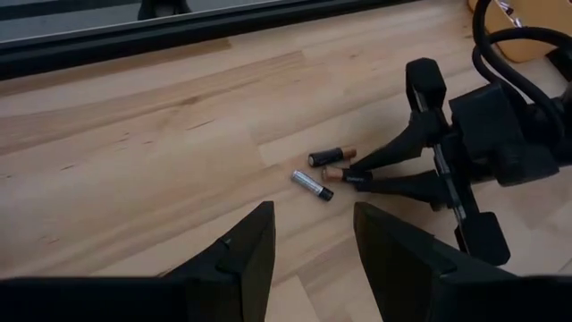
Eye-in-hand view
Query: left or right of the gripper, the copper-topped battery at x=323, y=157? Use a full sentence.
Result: For alignment with the copper-topped battery at x=323, y=157, the direction of travel is right.
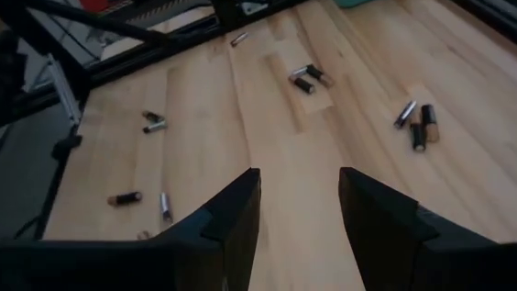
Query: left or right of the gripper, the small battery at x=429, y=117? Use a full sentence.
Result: For alignment with the small battery at x=429, y=117, the direction of travel is right.
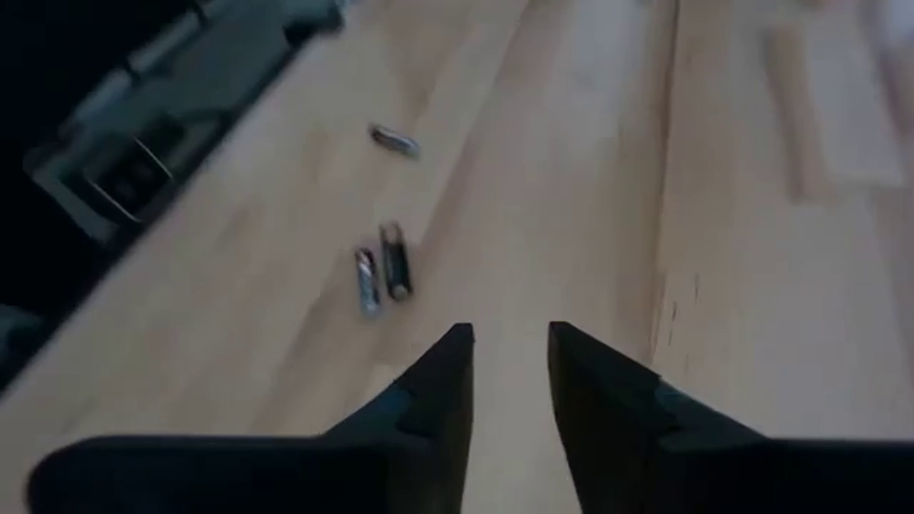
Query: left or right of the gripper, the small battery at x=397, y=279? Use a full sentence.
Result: For alignment with the small battery at x=397, y=279, the direction of travel is left.
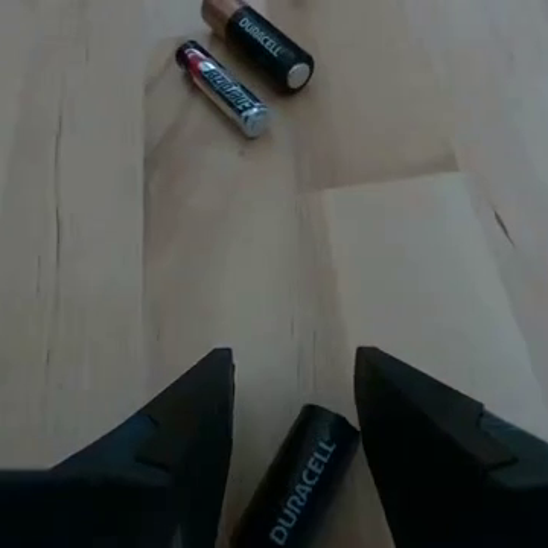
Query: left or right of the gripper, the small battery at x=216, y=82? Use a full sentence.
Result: For alignment with the small battery at x=216, y=82, the direction of travel is left.
